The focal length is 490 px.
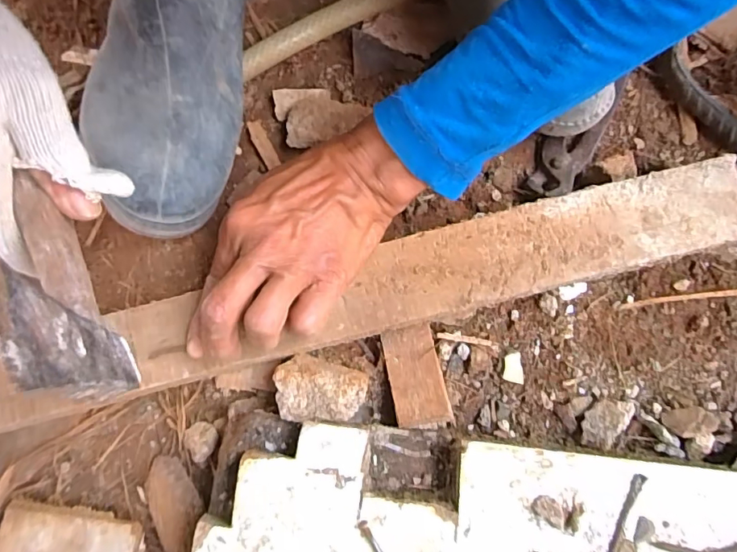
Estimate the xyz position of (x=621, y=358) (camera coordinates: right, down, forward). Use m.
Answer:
(0.180, 0.059, 0.351)

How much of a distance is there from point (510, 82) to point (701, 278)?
0.230 m

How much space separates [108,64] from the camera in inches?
13.02

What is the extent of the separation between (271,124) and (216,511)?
0.273m

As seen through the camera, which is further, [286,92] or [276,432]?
[286,92]

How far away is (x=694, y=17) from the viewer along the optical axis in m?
0.212

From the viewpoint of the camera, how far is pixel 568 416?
338 millimetres

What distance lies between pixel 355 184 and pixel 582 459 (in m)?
0.210

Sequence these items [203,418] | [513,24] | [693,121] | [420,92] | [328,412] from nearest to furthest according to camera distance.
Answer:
1. [513,24]
2. [420,92]
3. [328,412]
4. [203,418]
5. [693,121]

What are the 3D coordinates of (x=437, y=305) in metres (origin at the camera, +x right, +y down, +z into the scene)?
(0.044, 0.019, 0.311)

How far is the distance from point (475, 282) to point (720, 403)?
0.194 metres

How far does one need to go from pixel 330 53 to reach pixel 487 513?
0.351 meters

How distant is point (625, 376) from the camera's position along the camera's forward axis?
1.138 ft

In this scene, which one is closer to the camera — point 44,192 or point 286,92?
point 44,192

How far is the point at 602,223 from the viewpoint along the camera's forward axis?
0.319 meters

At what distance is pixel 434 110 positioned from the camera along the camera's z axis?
0.262 m

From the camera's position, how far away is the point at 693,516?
28.4 cm

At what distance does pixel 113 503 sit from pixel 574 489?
0.975ft

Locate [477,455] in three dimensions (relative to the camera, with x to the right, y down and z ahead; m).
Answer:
(0.064, 0.105, 0.290)

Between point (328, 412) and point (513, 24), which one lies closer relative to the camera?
point (513, 24)

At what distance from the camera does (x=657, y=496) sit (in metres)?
0.284

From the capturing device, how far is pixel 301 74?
394mm

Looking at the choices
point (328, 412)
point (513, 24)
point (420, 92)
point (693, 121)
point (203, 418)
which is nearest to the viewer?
point (513, 24)
